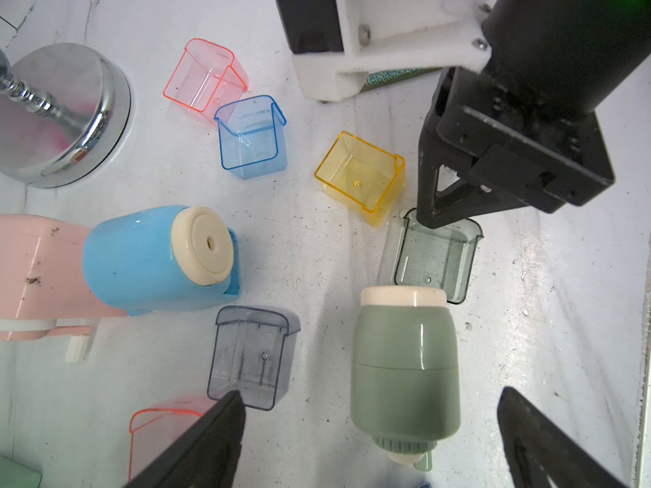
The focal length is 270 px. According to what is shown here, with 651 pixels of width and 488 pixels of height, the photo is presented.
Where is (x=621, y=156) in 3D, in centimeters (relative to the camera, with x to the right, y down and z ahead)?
(23.2, -6.5, 18.7)

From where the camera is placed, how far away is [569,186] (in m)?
0.089

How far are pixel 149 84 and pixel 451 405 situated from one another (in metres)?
0.379

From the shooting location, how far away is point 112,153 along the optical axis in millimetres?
301

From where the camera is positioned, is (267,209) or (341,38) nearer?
(341,38)

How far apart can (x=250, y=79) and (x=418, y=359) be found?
285 mm

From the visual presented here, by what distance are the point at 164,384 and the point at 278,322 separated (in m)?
0.102

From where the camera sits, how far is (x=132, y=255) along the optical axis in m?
0.167

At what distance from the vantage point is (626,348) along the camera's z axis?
0.531 feet

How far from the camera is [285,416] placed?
0.208 meters

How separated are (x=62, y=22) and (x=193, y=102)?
0.696 ft

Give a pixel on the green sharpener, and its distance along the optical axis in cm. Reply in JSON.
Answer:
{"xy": [406, 367], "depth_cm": 12.1}

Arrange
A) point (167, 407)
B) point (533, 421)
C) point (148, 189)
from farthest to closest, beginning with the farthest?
point (148, 189)
point (167, 407)
point (533, 421)

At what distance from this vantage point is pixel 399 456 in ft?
0.412

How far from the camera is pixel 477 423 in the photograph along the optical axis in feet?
0.577

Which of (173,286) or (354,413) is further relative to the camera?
(173,286)

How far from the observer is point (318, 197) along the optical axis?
0.787 ft

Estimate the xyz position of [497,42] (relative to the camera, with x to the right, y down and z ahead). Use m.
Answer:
(0.064, -0.070, 0.094)
